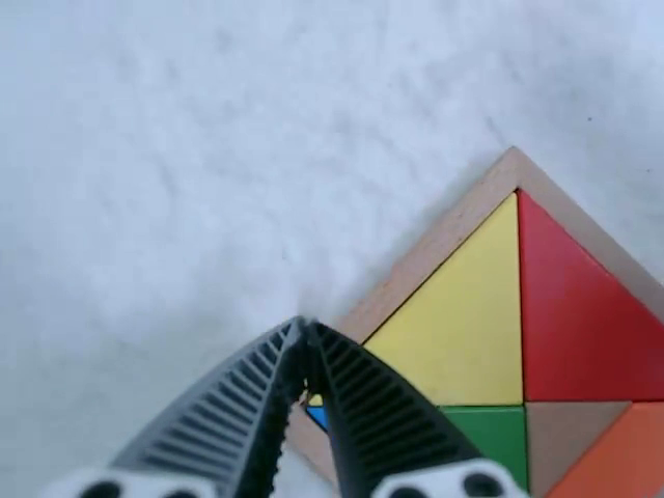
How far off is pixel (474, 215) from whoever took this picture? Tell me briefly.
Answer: The estimated depth of pixel (474, 215) from the camera is 5.9in.
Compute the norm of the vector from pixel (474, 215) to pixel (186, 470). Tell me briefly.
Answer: The distance from pixel (474, 215) to pixel (186, 470) is 4.3in.
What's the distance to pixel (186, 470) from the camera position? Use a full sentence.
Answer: Seen from the camera, pixel (186, 470) lies at a depth of 3.2in.
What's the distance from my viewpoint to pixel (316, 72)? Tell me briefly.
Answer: The image puts pixel (316, 72) at a depth of 6.1in.
